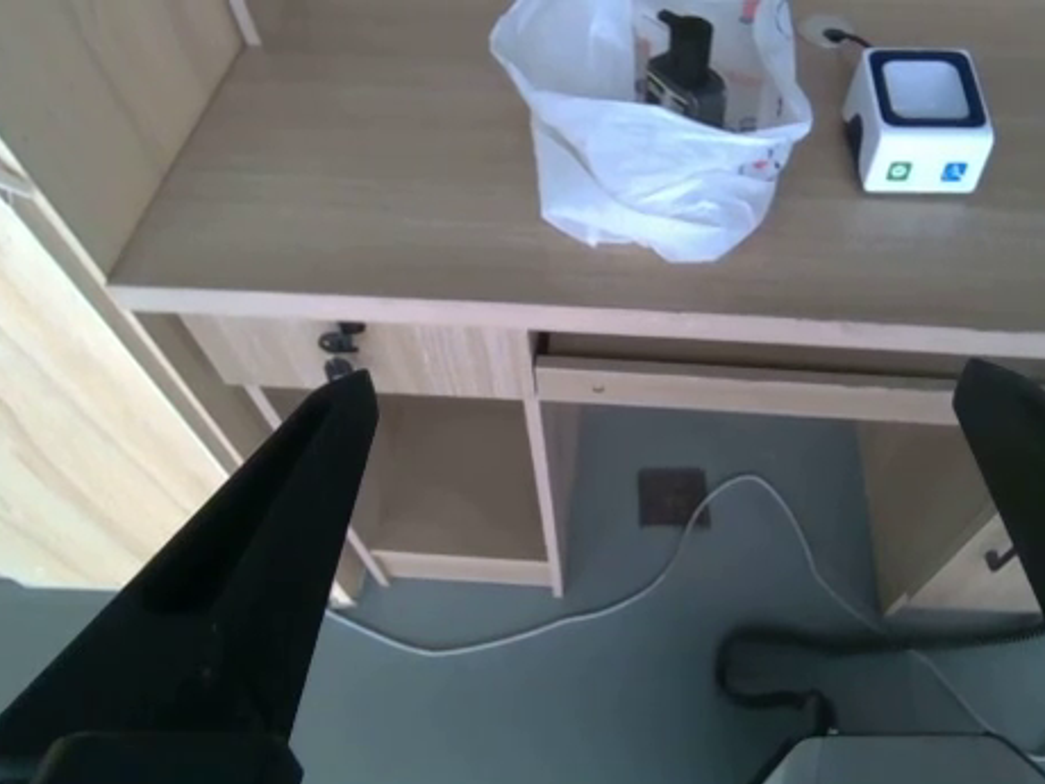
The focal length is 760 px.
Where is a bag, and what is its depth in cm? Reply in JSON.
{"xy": [648, 137], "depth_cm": 50.5}
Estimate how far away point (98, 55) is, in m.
0.54
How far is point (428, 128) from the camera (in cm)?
66.0
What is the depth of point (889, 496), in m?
1.11
